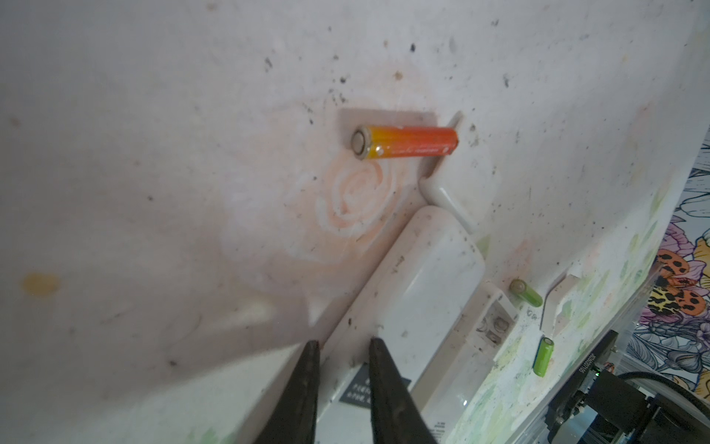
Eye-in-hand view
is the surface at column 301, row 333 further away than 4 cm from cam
yes

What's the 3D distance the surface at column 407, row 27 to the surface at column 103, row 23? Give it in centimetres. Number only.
7.9

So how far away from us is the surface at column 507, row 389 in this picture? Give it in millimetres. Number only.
255

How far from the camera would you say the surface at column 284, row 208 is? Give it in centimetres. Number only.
8.0

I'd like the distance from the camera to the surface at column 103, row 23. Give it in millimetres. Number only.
50

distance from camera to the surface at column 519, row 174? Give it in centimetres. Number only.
14.1

